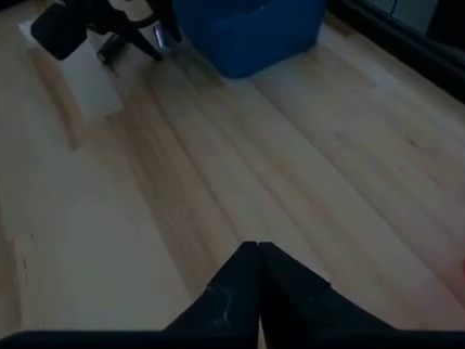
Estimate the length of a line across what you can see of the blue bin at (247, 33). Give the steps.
Real size: about 13.0 cm
Edges: (190, 39), (315, 39)
Size in the image = 315 - 190 = 125 px
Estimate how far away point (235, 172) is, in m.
0.285
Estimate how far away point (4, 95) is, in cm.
38.5
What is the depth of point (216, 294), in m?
0.069
